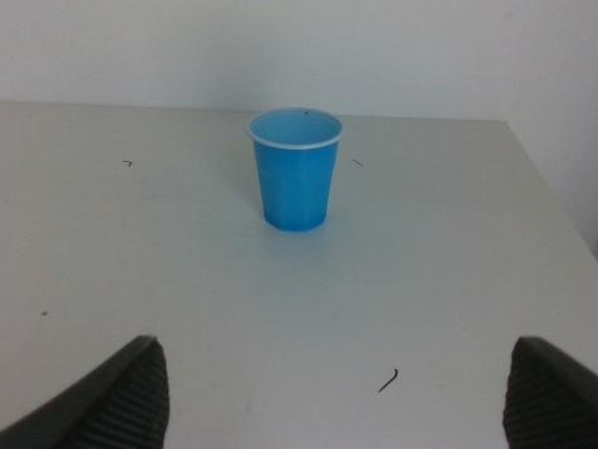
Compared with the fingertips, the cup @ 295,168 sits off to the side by 0.019 meters left.
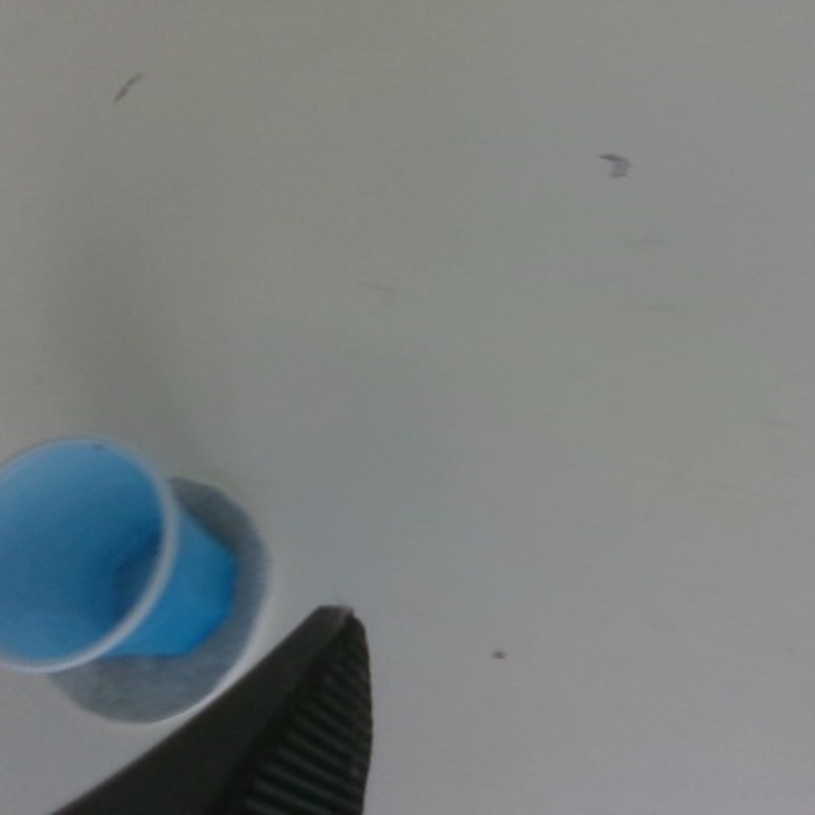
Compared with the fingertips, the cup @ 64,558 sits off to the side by 0.173 meters left.
